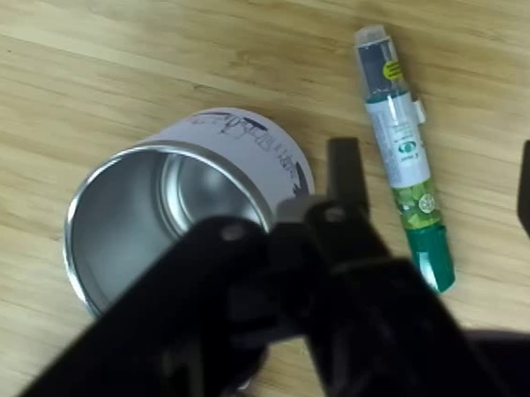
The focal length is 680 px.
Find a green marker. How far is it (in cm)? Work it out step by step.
Pixel: (395, 111)
Edges: (369, 27), (447, 286)
Size in pixels = sqrt((447 - 369)^2 + (286 - 27)^2) = 270 px
Physical size ≈ 12.8 cm
Depth = focal length * physical size / size in pixels = 680 * 12.8 / 270 = 32.2 cm
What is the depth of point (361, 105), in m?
0.330
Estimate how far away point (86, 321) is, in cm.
37.5
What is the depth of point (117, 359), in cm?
8.9
